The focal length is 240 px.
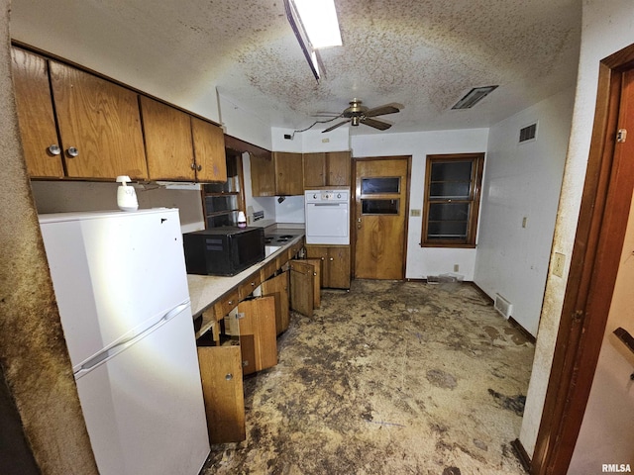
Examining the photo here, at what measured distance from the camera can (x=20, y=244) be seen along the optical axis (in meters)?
0.41

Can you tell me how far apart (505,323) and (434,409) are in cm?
166

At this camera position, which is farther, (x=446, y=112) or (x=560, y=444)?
(x=446, y=112)

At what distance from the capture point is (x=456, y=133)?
3.44 m

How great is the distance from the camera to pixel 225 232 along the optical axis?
1.87 metres

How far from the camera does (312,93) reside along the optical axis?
2113 mm

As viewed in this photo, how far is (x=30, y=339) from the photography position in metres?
0.43

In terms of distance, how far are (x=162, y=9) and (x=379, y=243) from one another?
3458 millimetres

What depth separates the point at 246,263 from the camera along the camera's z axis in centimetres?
201

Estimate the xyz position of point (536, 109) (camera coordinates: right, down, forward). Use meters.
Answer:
(2.17, -1.27, 2.37)

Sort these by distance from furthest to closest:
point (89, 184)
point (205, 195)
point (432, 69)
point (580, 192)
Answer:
1. point (205, 195)
2. point (432, 69)
3. point (89, 184)
4. point (580, 192)

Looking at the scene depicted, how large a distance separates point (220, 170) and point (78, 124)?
95cm

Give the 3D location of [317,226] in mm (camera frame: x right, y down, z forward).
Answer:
(7, -162, 3414)

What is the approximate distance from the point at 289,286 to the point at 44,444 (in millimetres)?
2499

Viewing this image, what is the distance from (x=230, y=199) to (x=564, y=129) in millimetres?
3284

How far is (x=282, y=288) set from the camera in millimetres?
2381

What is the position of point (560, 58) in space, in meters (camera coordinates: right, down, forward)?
(1.59, -1.17, 1.57)

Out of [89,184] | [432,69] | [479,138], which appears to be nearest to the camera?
[89,184]

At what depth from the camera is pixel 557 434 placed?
1104 mm

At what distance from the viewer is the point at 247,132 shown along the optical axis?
8.25ft

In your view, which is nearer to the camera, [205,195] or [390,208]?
[205,195]

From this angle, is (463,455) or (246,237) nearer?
(463,455)

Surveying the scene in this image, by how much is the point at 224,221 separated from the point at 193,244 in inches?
35.0
